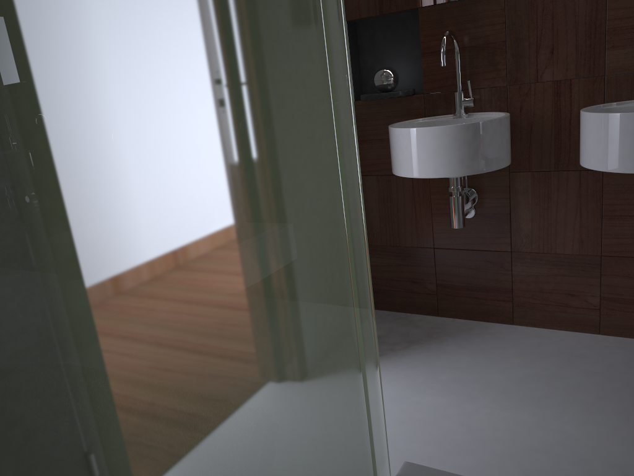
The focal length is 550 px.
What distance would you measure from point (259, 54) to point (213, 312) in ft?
0.82

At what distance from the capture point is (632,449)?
58.3 inches

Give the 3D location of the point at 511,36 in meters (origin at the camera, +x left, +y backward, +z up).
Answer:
(-0.69, -1.94, 0.71)

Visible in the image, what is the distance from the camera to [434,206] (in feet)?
7.44

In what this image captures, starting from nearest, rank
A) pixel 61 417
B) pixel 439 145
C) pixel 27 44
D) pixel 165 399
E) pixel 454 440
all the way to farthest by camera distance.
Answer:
1. pixel 27 44
2. pixel 61 417
3. pixel 165 399
4. pixel 454 440
5. pixel 439 145

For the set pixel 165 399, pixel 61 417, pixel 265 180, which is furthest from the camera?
pixel 265 180

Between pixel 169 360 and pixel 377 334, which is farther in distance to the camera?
pixel 377 334

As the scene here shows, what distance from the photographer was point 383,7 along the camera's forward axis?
214cm

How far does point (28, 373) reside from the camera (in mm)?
344

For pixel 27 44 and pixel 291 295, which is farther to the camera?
pixel 291 295

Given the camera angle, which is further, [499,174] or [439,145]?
[499,174]

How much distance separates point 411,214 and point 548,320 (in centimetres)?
69

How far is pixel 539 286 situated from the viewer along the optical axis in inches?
84.7

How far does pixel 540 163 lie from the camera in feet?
6.62

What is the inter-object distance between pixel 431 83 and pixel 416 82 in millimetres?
156

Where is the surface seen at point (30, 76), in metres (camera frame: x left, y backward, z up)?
(0.18, -0.34, 0.10)

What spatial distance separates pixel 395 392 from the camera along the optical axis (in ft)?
6.19

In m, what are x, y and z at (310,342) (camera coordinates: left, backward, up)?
(0.01, -0.64, -0.12)

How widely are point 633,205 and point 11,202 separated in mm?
2031

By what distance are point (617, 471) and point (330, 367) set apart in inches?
44.8

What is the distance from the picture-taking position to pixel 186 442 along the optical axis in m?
0.47

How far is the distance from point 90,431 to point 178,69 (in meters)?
0.28

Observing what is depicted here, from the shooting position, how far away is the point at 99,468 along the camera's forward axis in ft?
1.29
